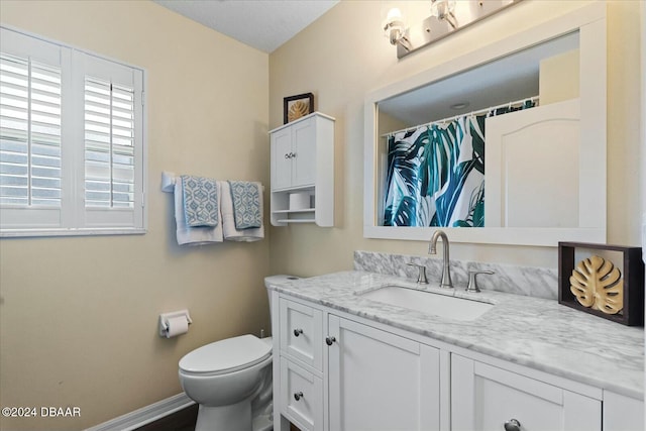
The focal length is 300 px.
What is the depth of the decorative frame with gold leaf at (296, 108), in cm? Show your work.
Edges: (312, 93), (283, 124)
Real span ≈ 28.0 cm
Apparent span = √((312 - 283)² + (124 - 93)²) = 42 px
Distance = focal length × real span / apparent span = 300 × 28.0 / 42 = 200.0 cm
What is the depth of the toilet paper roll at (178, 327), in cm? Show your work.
Edges: (162, 322), (191, 322)
Real span ≈ 16.7 cm
Apparent span = 191 - 162 = 29 px
Distance = focal length × real span / apparent span = 300 × 16.7 / 29 = 172.8 cm
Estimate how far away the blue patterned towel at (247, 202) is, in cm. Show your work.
Edges: (243, 181), (250, 229)
Real span ≈ 32.6 cm
Apparent span = √((250 - 243)² + (229 - 181)²) = 49 px
Distance = focal length × real span / apparent span = 300 × 32.6 / 49 = 199.6 cm
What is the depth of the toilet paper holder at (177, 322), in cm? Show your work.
Edges: (158, 322), (192, 322)
Real span ≈ 19.8 cm
Apparent span = 192 - 158 = 34 px
Distance = focal length × real span / apparent span = 300 × 19.8 / 34 = 174.7 cm
